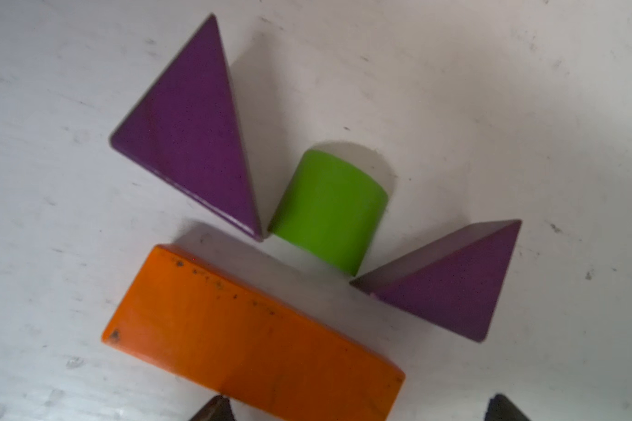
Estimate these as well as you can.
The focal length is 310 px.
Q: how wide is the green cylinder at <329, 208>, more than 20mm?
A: Yes.
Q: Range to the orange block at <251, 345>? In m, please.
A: 0.095m.
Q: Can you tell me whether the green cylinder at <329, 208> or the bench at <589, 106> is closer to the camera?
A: The green cylinder is closest.
